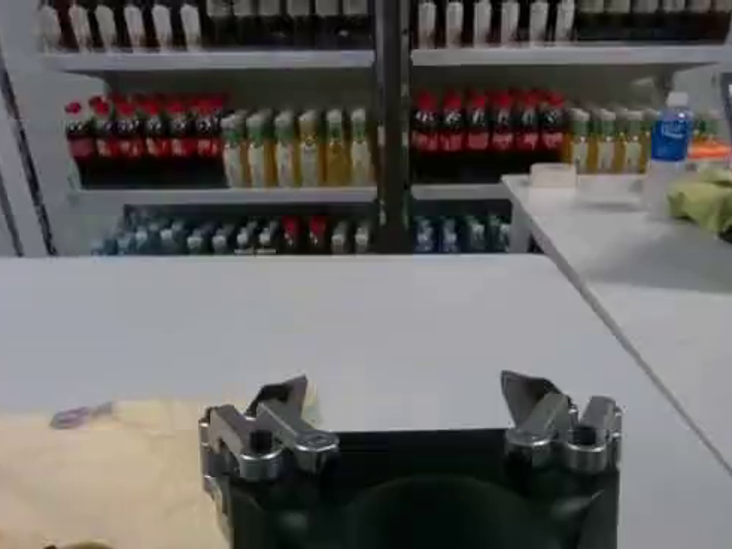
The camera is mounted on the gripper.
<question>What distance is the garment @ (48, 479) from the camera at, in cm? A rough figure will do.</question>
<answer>About 32 centimeters</answer>
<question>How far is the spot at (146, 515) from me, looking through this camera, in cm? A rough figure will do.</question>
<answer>About 29 centimeters</answer>
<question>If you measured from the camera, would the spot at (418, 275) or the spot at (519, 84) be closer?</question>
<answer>The spot at (418, 275)</answer>
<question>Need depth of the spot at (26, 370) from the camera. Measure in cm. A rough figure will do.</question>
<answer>About 45 centimeters</answer>
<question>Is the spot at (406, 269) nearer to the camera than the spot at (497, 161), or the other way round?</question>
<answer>The spot at (406, 269)</answer>
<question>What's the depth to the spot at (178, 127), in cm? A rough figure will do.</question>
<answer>About 141 centimeters</answer>
